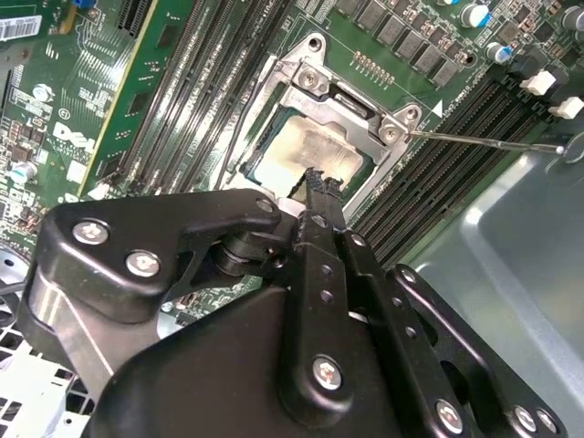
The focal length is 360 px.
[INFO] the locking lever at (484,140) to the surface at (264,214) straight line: 12.9 centimeters
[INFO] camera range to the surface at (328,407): 5.7 centimeters
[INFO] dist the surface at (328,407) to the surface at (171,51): 14.4 centimeters
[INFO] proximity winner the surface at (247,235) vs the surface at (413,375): the surface at (413,375)
